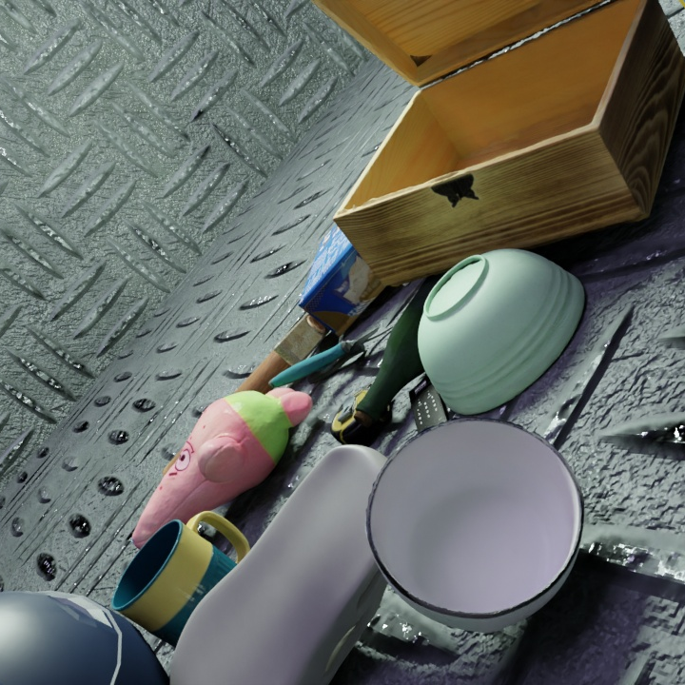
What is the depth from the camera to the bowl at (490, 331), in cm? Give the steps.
Opposite edges: (417, 328), (577, 327)
Actual span across the view ≈ 13.1 cm
Apparent span = √((577 - 417)² + (328 - 327)²) = 160 px
Focal length ≈ 870 px
Distance = focal length · actual span / apparent span = 870 · 13.1 / 160 = 71.2 cm
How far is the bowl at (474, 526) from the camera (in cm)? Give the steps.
Opposite edges: (366, 526), (583, 526)
Actual span across the view ≈ 12.0 cm
Apparent span = 583 - 366 = 217 px
Distance = focal length · actual span / apparent span = 870 · 12.0 / 217 = 48.1 cm
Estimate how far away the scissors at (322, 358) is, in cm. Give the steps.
Opposite edges: (271, 386), (373, 336)
Actual span across the view ≈ 12.9 cm
Apparent span = √((373 - 271)² + (386 - 336)²) = 114 px
Distance = focal length · actual span / apparent span = 870 · 12.9 / 114 = 98.4 cm
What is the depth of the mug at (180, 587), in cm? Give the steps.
Opposite edges: (221, 515), (136, 623)
Actual span across the view ≈ 11.3 cm
Apparent span = √((221 - 136)² + (623 - 515)²) = 137 px
Distance = focal length · actual span / apparent span = 870 · 11.3 / 137 = 71.8 cm
